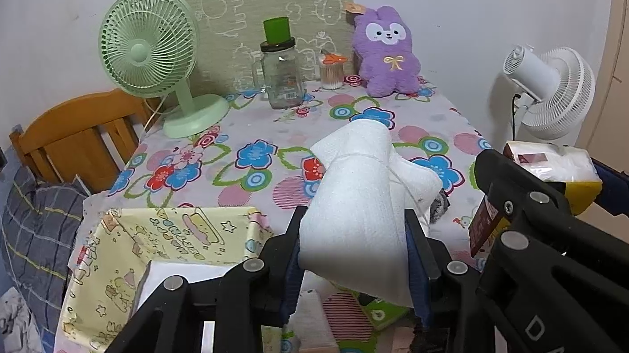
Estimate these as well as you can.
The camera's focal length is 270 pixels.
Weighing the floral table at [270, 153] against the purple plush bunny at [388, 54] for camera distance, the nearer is the floral table.
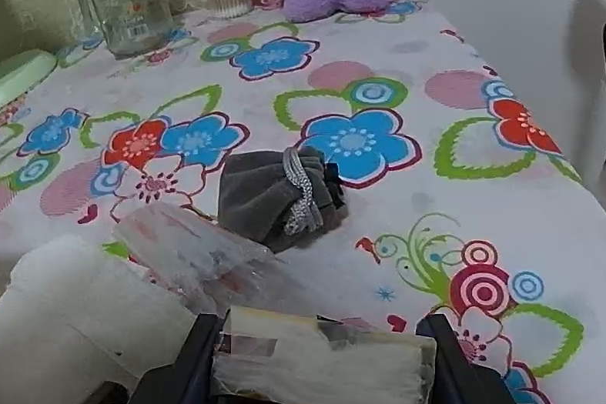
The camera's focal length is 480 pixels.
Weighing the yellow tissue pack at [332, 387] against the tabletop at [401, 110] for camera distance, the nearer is the yellow tissue pack.
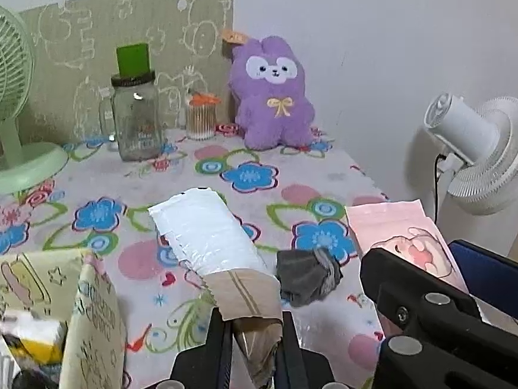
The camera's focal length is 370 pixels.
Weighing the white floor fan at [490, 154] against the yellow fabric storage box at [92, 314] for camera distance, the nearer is the yellow fabric storage box.
